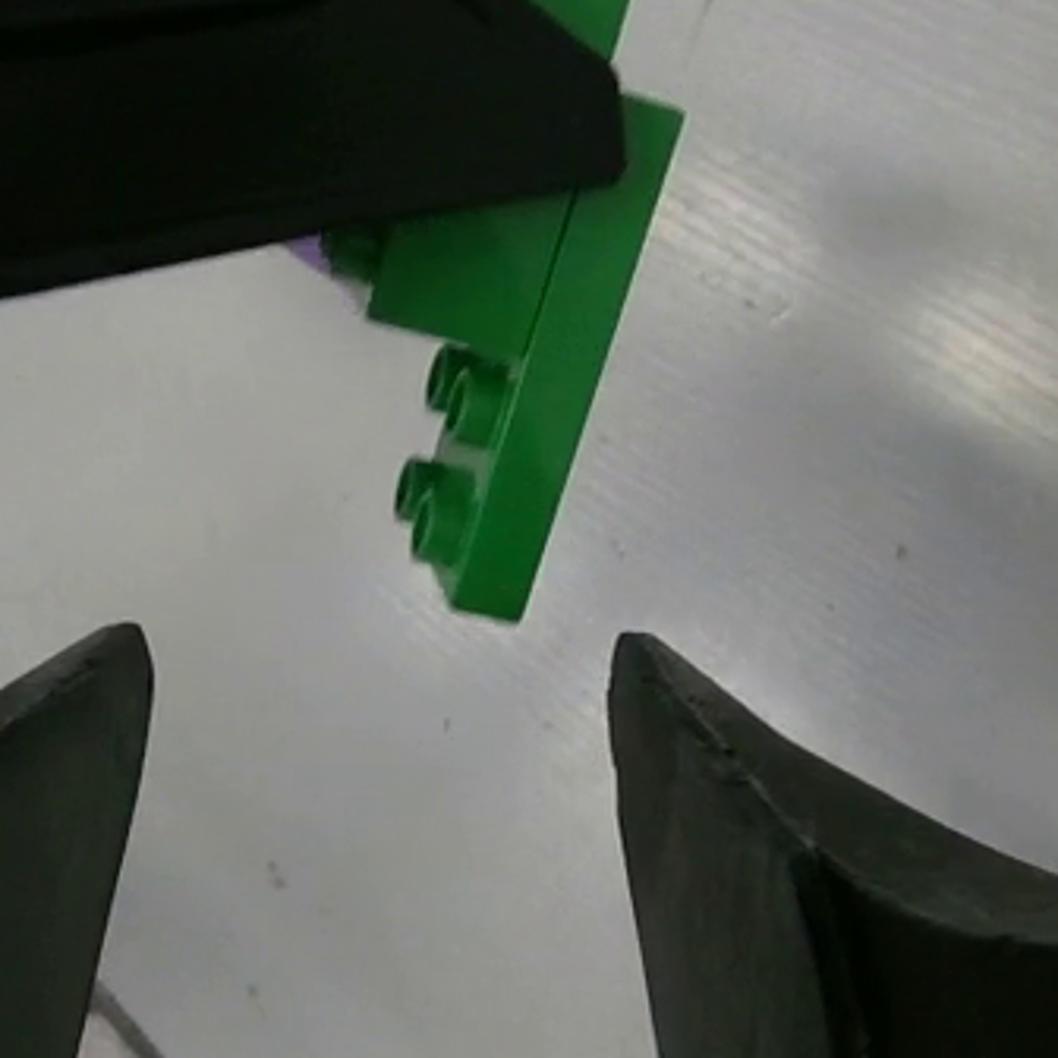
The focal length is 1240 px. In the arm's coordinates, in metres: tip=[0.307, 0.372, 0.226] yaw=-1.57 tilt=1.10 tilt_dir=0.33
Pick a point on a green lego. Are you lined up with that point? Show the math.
Green lego: pixel (524, 284)
Where the gripper would land if it went straight down: (822, 663)
Error right in the image ≈ 0.024 m (as if seen from straight overhead; perspective puts the point's pixel left of the landing spot)
Error up in the image ≈ 0.042 m
Image right, in the arm's axes = (cos(yaw), sin(yaw)) = (cos(-1.57), sin(-1.57)) = (0.001, -1.000)
Image up, in the arm's axes = (-sin(yaw), cos(yaw)) = (1.000, 0.001)
Move = error right × image right + error up × image up = 0.024 × (0.001, -1.000) + 0.042 × (1.000, 0.001) = (0.042, -0.024) m
Goal = tip + move = (0.307, 0.372) + (0.042, -0.024) = (0.349, 0.348) m
Distance to move = √(0.042² + (-0.024)²) = 0.048 m
Lined up (within 0.02 m)? 0.048 ≥ 0.02, so no
